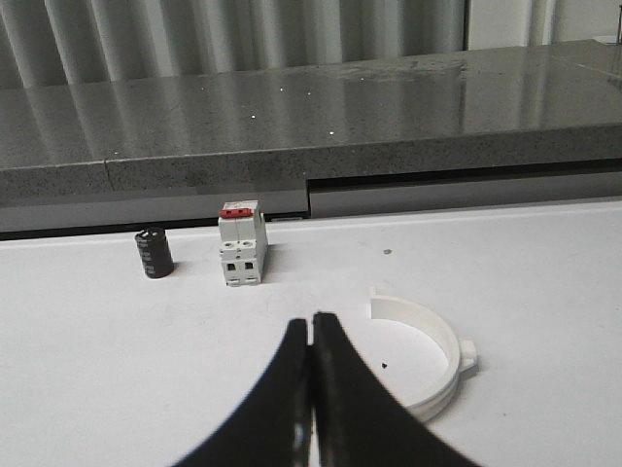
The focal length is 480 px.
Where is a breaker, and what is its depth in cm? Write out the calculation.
Pixel: (240, 219)
Edges: (241, 202), (244, 284)
Size in the image = √((244 - 241)² + (284 - 202)²) = 82 px
Actual size ≈ 8.3 cm
Distance = focal length · actual size / size in the image = 480 · 8.3 / 82 = 48.6 cm
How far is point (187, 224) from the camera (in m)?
0.608
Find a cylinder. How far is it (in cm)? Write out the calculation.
Pixel: (152, 243)
Edges: (148, 228), (161, 277)
Size in the image = √((161 - 148)² + (277 - 228)²) = 51 px
Actual size ≈ 5.3 cm
Distance = focal length · actual size / size in the image = 480 · 5.3 / 51 = 49.9 cm
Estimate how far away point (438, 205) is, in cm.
58.7
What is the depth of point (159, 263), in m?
0.499
